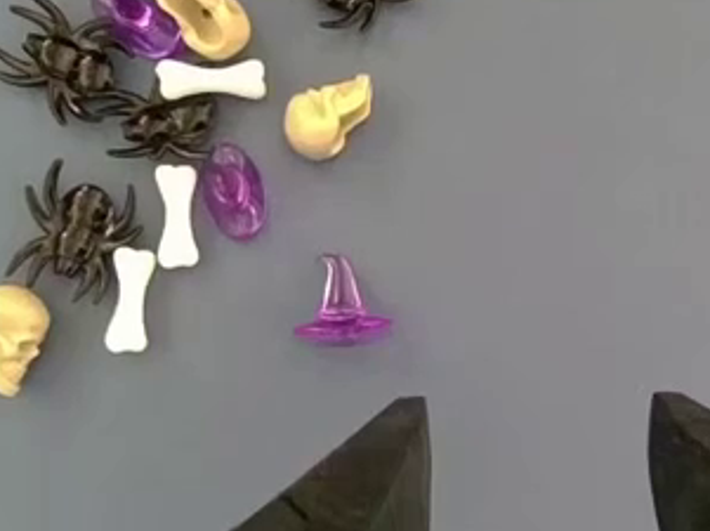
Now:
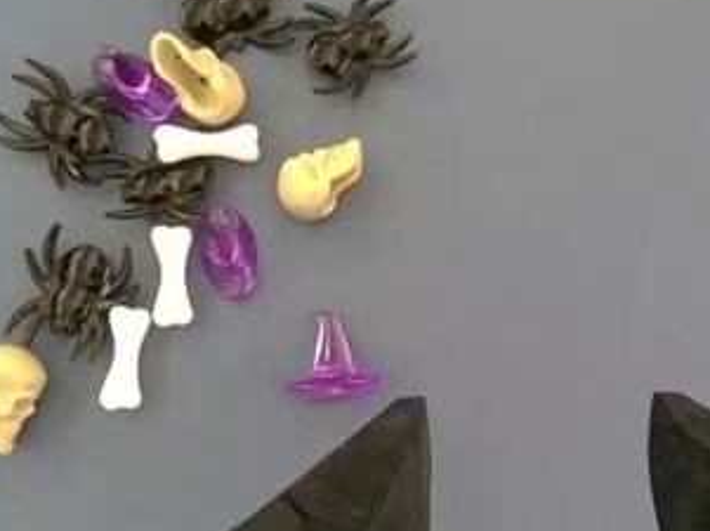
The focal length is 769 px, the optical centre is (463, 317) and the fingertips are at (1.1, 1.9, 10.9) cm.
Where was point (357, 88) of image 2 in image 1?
[366, 22]
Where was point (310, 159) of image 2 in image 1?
[317, 95]
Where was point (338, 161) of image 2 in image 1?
[347, 98]
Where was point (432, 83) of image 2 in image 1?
[445, 17]
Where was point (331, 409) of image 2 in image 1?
[341, 354]
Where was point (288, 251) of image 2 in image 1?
[296, 191]
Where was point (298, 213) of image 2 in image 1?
[305, 152]
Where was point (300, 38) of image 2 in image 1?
out of view
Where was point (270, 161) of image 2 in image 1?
[276, 98]
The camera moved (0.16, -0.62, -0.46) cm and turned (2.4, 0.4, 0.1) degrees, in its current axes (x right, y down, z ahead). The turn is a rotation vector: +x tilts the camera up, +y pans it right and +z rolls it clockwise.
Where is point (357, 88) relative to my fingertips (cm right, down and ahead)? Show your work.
Same point in image 1: (366, 22)
Lens distortion: small
Without the rotation = (366, 22) rotated by (-2.4, -0.4, -0.1) degrees = (362, 58)
Shift in y = 58 − 88 = -30 px
Pixels from centre = 58 − 317 = -259 px
Depth = (focal length × move down − pixels from centre × move ahead) ÷ shift = (769 × (-0.62) − (-259) × (-0.46)) ÷ (-30) = (-476.78 − 119.14) ÷ (-30) = -595.92 ÷ (-30) = 19.9 cm
Right of the camera = (x − centre x) × depth ÷ focal length = (357 − 463) × 19.9 ÷ 769 = -2.7 cm
Down from the camera = (y − centre y) × depth ÷ focal length = (88 − 317) × 19.9 ÷ 769 = -5.9 cm
From the fingertips = (right, down, depth) − fingertips = (-2.7, -5.9, 19.9) − (1.1, 1.9, 10.9) = (-3.8, -7.8, 9.0) cm
Between the fingers? no
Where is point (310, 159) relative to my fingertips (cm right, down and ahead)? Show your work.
Same point in image 1: (317, 95)
Lens distortion: small
Without the rotation = (317, 95) rotated by (-2.4, -0.4, -0.1) degrees = (313, 129)
Shift in y = 129 − 159 = -30 px
Pixels from centre = 129 − 317 = -188 px
Depth = (focal length × move down − pixels from centre × move ahead) ÷ shift = (769 × (-0.62) − (-188) × (-0.46)) ÷ (-30) = (-476.78 − 86.48) ÷ (-30) = -563.26 ÷ (-30) = 18.8 cm
Right of the camera = (x − centre x) × depth ÷ focal length = (310 − 463) × 18.8 ÷ 769 = -3.7 cm
Down from the camera = (y − centre y) × depth ÷ focal length = (159 − 317) × 18.8 ÷ 769 = -3.9 cm
From the fingertips = (right, down, depth) − fingertips = (-3.7, -3.9, 18.8) − (1.1, 1.9, 10.9) = (-4.8, -5.8, 7.9) cm
Between the fingers? no
